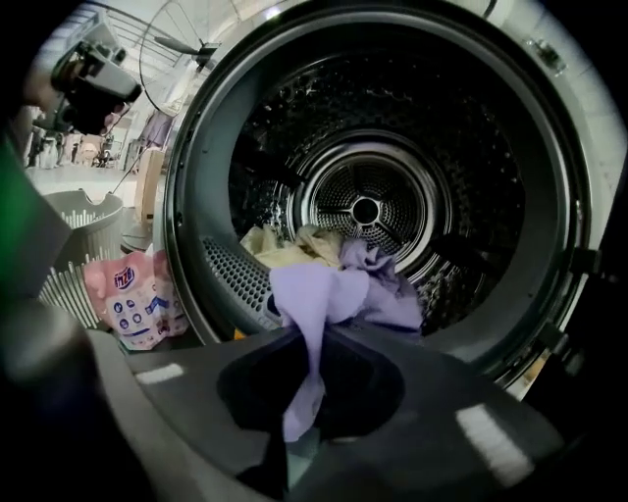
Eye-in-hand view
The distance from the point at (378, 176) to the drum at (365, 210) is 14 centimeters.
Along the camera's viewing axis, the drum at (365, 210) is 53 centimeters out.
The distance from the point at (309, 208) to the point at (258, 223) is 24 centimeters.
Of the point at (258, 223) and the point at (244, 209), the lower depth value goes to the point at (244, 209).
